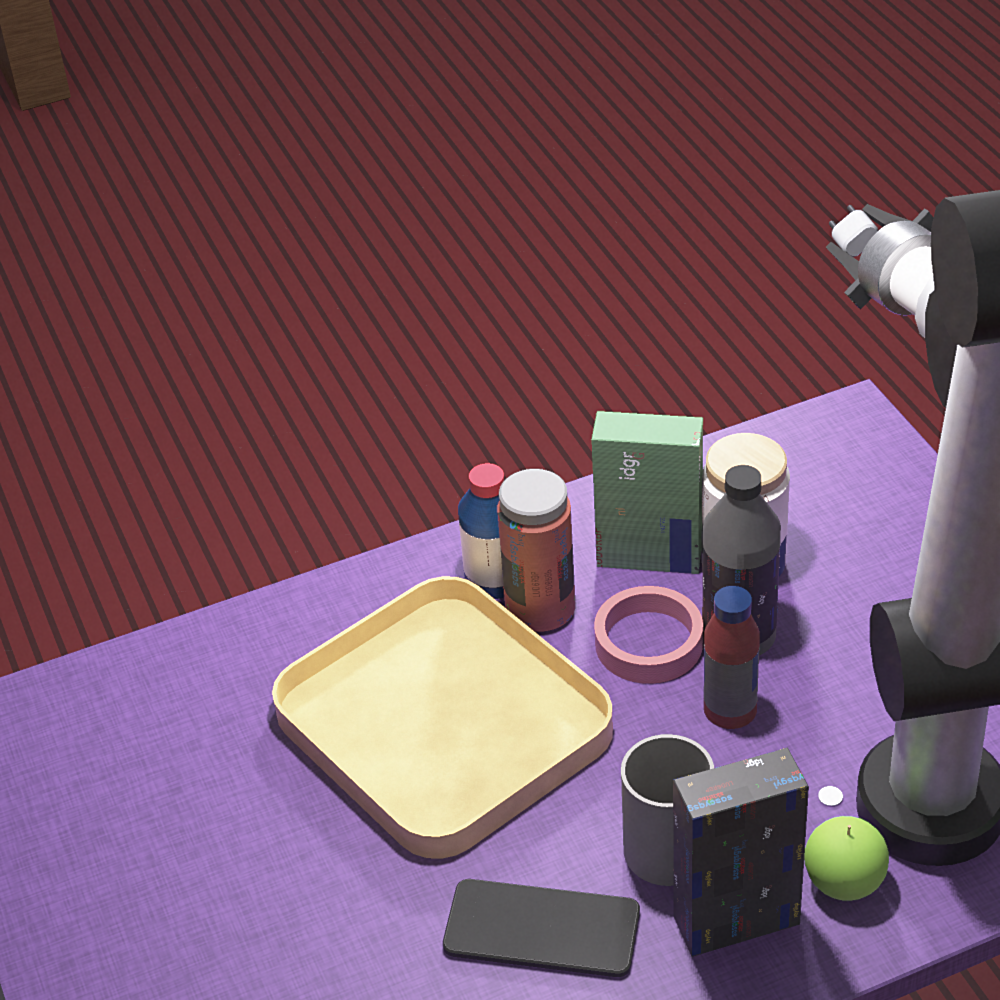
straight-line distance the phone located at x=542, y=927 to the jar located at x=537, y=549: 0.33 m
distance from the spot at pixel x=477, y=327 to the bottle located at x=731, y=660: 1.82 m
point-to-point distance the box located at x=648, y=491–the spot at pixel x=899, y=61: 2.37 m
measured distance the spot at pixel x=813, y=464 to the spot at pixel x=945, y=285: 0.73 m
